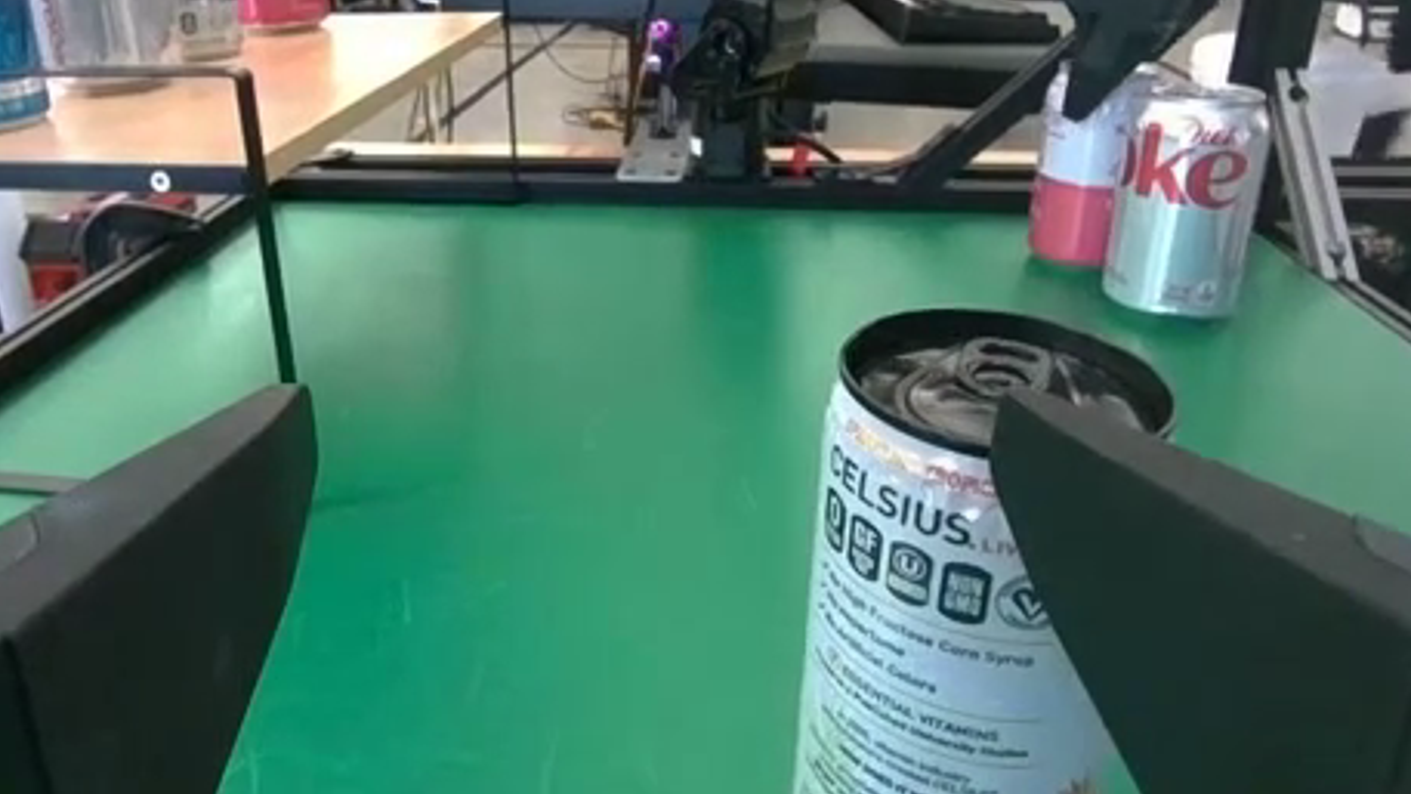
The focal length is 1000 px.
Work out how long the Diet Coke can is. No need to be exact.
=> ~5 in
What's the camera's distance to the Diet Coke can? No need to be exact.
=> ~21 in
